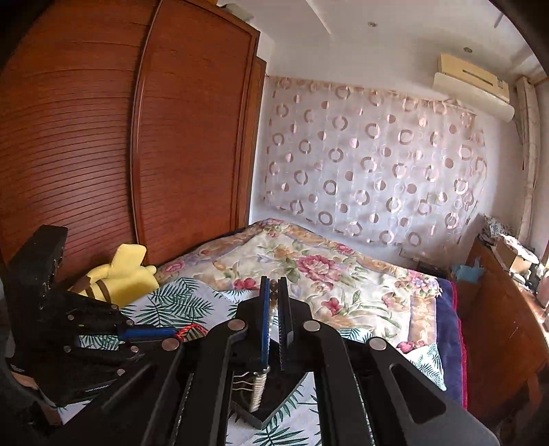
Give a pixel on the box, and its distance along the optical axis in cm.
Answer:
(275, 401), 21.5 cm

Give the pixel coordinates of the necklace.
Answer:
(259,388)

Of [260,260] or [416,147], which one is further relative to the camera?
[416,147]

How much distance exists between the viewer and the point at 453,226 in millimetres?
1423

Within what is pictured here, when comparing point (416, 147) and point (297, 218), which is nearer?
point (416, 147)

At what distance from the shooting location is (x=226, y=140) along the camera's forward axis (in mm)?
1149

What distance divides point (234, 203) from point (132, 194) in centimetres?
74.3

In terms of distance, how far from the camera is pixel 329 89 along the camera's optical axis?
1667 mm

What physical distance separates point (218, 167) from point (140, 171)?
19.67 inches

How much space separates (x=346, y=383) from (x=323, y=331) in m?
0.03

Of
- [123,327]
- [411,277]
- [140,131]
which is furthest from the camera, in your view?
[411,277]

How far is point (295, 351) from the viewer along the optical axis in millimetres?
72

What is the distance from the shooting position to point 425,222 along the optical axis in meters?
1.58

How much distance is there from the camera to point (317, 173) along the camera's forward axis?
2.00 metres

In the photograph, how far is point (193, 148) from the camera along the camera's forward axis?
0.97m

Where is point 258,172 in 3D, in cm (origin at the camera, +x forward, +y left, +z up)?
(233.6, 16.9, 67.0)

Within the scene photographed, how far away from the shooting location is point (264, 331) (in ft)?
0.27

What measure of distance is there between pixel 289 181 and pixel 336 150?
60.9cm

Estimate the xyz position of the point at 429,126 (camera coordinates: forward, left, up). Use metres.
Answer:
(1.310, -1.368, 0.921)

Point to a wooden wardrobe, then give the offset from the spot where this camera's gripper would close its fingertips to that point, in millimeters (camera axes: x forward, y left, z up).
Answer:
(120, 154), offset (537, 636, 354)
